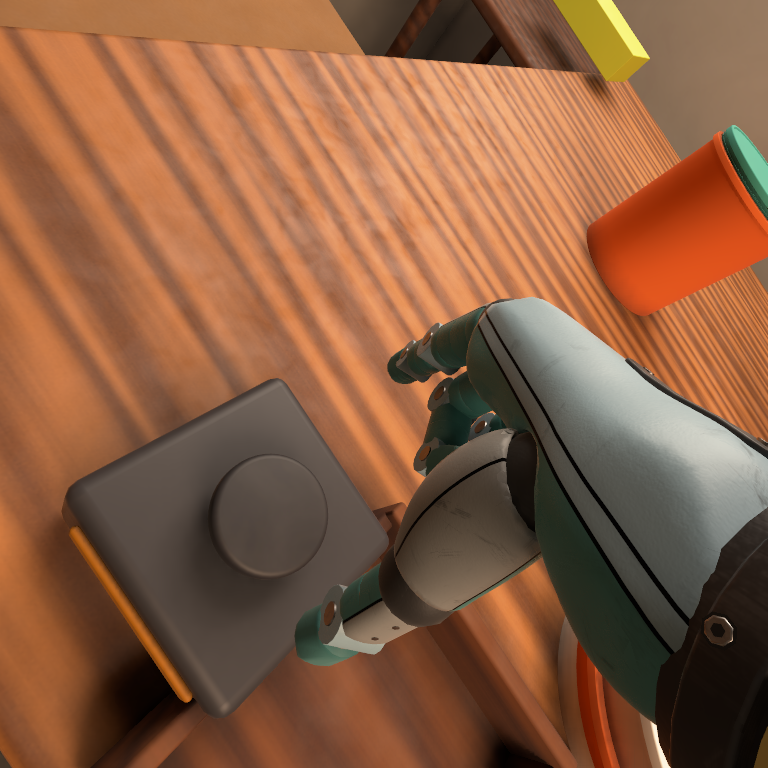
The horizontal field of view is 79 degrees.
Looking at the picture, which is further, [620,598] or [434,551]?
[434,551]

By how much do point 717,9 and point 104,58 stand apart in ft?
6.647

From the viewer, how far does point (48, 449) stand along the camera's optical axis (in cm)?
29.3

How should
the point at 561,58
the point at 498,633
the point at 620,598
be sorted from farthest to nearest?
the point at 561,58
the point at 498,633
the point at 620,598

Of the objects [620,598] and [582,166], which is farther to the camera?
[582,166]

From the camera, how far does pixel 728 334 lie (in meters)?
1.187

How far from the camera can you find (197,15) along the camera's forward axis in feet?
2.842

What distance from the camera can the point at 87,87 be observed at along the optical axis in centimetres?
40.3

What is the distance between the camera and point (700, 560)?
63 millimetres

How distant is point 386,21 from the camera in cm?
183.6

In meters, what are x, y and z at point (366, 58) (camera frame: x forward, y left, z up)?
(0.684, 0.026, 0.479)

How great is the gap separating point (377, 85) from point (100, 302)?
0.536m

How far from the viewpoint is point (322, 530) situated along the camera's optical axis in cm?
27.6

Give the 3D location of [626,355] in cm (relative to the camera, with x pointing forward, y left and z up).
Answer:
(80.8, -42.2, 5.0)

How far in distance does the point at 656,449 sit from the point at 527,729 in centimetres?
38.8

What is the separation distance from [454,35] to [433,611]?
259.3 centimetres

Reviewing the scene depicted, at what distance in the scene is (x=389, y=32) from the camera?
6.253 ft

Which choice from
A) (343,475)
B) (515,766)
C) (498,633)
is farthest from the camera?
(498,633)

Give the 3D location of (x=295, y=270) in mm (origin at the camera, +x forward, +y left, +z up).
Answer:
(459, 87, 112)

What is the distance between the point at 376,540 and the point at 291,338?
0.199 metres

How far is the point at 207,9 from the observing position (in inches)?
34.96

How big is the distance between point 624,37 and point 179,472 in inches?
61.33

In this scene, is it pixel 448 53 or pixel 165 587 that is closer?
pixel 165 587
